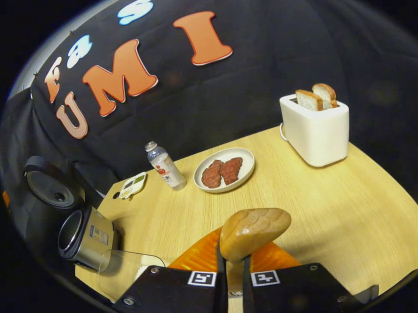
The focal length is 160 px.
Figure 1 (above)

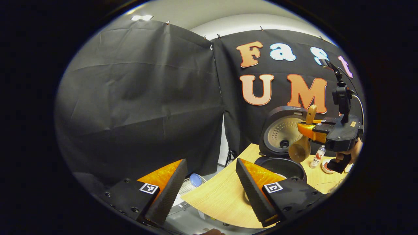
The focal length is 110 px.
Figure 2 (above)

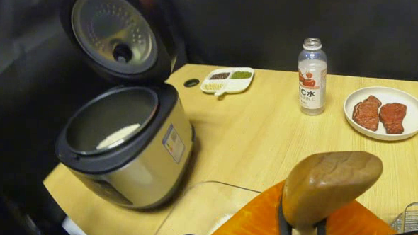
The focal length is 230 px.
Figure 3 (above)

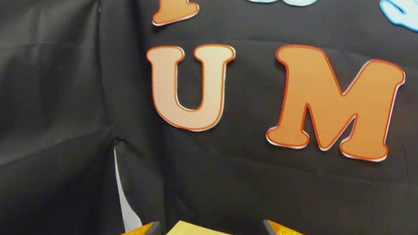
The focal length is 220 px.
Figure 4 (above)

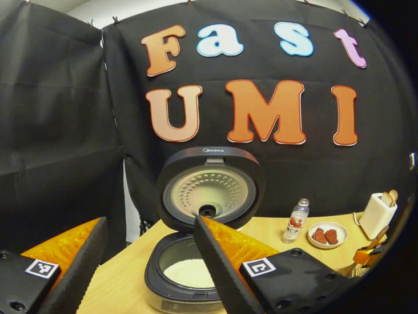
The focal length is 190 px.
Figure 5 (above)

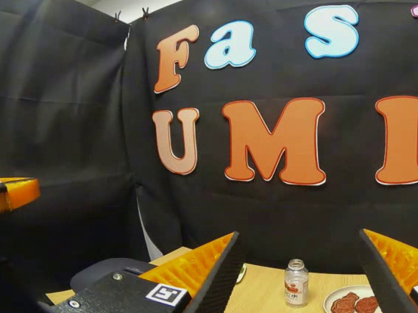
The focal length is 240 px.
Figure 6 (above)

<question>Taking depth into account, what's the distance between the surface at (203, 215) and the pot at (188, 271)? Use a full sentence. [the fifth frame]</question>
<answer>The vector from the surface at (203, 215) to the pot at (188, 271) has a length of 20 centimetres.</answer>
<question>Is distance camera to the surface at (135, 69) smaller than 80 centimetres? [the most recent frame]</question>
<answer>no</answer>
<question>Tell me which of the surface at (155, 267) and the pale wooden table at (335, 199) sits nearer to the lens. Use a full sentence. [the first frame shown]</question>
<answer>Looking at the surface at (155, 267) and the pale wooden table at (335, 199), what sits nearer the lens is the surface at (155, 267).</answer>
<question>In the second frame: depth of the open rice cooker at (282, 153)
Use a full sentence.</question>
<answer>The camera is separated from the open rice cooker at (282, 153) by 37 centimetres.</answer>
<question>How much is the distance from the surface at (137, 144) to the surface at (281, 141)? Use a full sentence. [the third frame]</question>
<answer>As the crow flies, the surface at (137, 144) to the surface at (281, 141) is 29 centimetres.</answer>
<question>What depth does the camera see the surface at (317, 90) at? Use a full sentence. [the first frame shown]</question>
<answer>The surface at (317, 90) is at a depth of 29 centimetres.</answer>
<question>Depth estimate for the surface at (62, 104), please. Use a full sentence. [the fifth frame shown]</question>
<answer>The z-distance from the camera to the surface at (62, 104) is 63 centimetres.</answer>
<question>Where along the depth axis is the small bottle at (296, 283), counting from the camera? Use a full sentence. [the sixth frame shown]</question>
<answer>The range from the camera to the small bottle at (296, 283) is 49 centimetres.</answer>
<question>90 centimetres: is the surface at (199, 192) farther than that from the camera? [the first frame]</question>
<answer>no</answer>
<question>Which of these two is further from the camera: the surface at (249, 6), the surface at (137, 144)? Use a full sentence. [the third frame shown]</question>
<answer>Looking at the surface at (249, 6) and the surface at (137, 144), the one further back is the surface at (249, 6).</answer>
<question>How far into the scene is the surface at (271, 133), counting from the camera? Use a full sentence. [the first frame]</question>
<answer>Along the camera's viewing axis, the surface at (271, 133) is 59 centimetres out.</answer>
